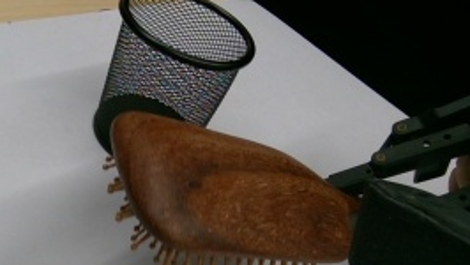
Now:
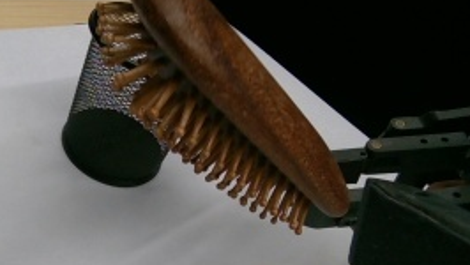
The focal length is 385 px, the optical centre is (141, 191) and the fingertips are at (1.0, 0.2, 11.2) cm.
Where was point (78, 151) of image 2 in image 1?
[109, 137]
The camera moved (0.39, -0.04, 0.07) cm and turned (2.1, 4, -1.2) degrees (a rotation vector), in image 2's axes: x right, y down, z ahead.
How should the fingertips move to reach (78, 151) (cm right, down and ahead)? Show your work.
In image 1: (109, 137)
Lens distortion: small
With the camera's turn undone = (109, 137) rotated by (-2.1, -4, 1.2) degrees = (83, 150)
Parallax in x = 83 - 78 = 5 px, too small to triangulate
Depth by eye ≈ 27.9 cm
Right of the camera = (x - centre x) * depth / focal length = (78 - 141) * 27.9 / 385 = -4.6 cm
Down from the camera = (y - centre y) * depth / focal length = (151 - 191) * 27.9 / 385 = -2.9 cm
From the fingertips = (right, down, depth) - fingertips = (-4.6, -2.9, 27.9) - (1.0, 0.2, 11.2) = (-5.6, -3.1, 16.7) cm
Between the fingers? no
